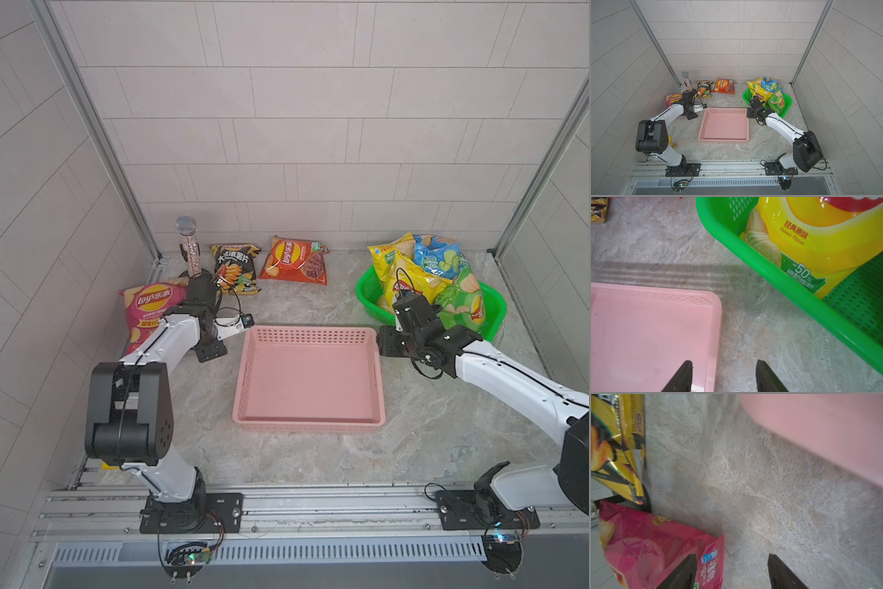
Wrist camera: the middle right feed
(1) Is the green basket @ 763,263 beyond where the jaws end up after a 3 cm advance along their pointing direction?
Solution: yep
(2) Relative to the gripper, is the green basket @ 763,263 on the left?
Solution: nope
